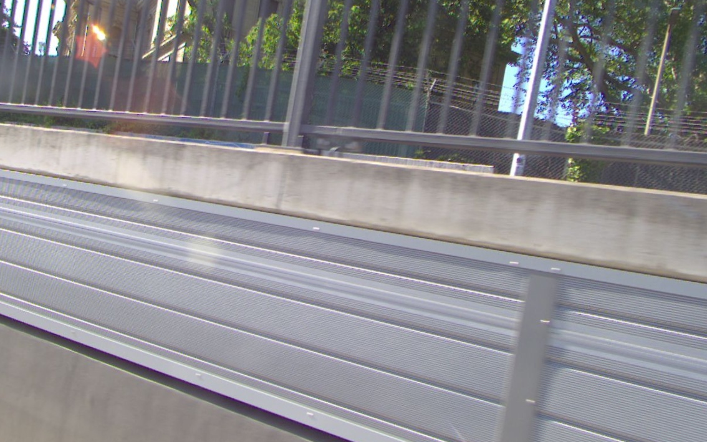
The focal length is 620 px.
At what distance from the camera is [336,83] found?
105 inches

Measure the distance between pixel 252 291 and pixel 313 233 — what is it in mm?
361

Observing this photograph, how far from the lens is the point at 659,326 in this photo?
1.93 meters

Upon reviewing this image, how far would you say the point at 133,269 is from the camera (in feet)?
9.00

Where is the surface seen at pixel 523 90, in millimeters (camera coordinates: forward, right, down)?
(2351, 603, -448)

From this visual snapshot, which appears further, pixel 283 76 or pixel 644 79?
pixel 283 76

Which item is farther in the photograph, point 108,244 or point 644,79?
point 108,244

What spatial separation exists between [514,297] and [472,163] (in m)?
9.14

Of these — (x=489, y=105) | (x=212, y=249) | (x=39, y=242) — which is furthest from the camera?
(x=39, y=242)

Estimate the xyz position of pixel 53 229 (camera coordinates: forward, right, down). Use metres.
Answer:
(2.99, -1.53, 0.04)

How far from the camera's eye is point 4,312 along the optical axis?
3.08 metres

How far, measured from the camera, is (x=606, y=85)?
7.27ft

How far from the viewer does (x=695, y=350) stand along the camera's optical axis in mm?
1887

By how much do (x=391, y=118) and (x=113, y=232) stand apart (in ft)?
4.60

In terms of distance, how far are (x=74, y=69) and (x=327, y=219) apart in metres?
1.95

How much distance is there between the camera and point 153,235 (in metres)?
2.73

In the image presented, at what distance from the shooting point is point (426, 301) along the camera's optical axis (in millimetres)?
2217

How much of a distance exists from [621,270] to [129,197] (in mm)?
2056

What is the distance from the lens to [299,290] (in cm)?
240

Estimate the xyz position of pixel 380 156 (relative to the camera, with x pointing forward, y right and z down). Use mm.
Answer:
(11831, 484, -1166)

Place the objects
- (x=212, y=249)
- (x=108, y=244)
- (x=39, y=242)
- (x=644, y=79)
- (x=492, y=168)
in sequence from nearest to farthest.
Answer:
(x=644, y=79) → (x=212, y=249) → (x=108, y=244) → (x=39, y=242) → (x=492, y=168)

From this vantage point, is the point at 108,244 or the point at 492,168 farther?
the point at 492,168

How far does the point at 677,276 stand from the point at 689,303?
0.10 m
